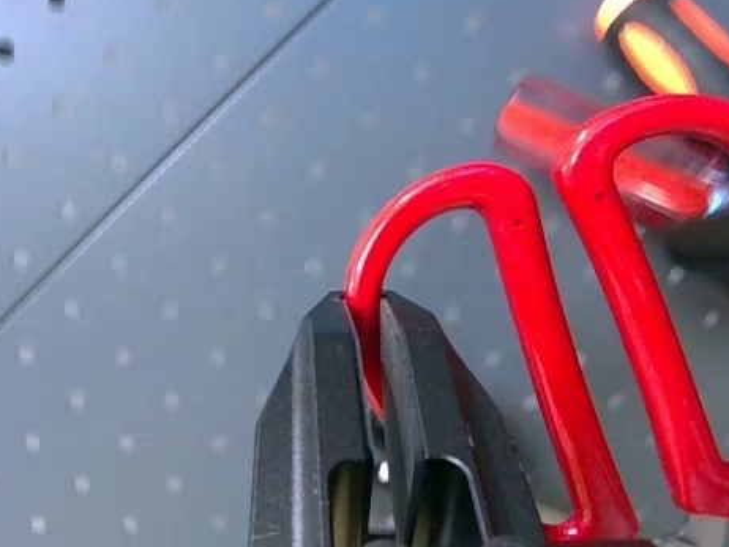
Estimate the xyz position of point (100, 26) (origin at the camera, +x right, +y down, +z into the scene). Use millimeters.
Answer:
(-92, -86, 216)

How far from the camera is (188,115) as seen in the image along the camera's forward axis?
0.221m

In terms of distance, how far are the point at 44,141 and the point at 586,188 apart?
0.187 metres

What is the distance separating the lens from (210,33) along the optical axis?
218 millimetres

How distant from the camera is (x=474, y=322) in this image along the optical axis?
24.1cm

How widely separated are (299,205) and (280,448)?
5.87 inches

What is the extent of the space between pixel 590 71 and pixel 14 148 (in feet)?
0.684

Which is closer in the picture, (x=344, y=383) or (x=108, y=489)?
(x=344, y=383)

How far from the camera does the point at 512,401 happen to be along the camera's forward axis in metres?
0.248

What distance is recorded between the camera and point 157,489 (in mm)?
236

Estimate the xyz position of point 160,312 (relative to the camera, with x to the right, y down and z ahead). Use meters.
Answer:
(-0.077, 0.015, 0.230)

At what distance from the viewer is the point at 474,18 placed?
0.719 ft

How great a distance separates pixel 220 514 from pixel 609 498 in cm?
16.7

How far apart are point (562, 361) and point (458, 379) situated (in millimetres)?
32

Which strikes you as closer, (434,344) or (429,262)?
(434,344)

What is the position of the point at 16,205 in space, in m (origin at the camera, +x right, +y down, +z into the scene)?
(-0.127, -0.025, 0.222)

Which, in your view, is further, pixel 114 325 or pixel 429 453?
pixel 114 325

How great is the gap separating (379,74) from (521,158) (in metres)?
0.059

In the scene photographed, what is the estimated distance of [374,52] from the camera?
8.65 inches

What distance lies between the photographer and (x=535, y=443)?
0.252 m

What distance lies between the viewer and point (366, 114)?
0.728 ft
